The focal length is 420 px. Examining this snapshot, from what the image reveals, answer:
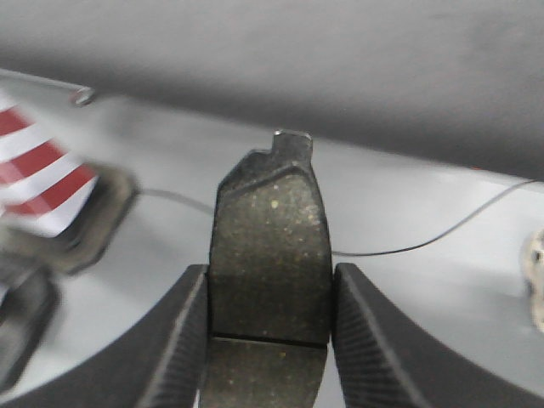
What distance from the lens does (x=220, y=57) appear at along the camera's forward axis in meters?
0.537

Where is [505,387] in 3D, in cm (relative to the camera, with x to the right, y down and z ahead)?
(3.5, 3.0, 6.4)

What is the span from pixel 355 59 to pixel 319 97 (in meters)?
0.073

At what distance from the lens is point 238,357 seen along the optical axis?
0.373 ft

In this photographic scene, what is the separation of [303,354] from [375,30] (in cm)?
51.2

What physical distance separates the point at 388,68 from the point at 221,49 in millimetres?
211

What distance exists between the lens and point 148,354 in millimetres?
74

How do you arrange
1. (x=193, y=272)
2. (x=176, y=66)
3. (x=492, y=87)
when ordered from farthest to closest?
1. (x=176, y=66)
2. (x=492, y=87)
3. (x=193, y=272)

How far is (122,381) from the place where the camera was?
0.213ft

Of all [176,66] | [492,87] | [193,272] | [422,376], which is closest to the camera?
[422,376]

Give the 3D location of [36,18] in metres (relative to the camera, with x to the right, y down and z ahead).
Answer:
(-0.342, -0.251, 0.615)

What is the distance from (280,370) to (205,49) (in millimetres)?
498

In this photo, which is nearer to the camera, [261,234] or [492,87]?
[261,234]

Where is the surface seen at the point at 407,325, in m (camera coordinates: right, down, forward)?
(0.028, 0.027, 0.086)

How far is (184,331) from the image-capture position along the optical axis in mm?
86

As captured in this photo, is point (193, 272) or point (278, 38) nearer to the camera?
point (193, 272)

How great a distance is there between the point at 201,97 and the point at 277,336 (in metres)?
0.452

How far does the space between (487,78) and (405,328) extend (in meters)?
0.493

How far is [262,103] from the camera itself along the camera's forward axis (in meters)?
0.510

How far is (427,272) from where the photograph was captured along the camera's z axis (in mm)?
992

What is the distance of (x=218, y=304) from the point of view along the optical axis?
0.112m

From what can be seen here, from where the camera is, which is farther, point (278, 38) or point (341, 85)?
point (278, 38)

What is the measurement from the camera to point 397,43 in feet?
1.735
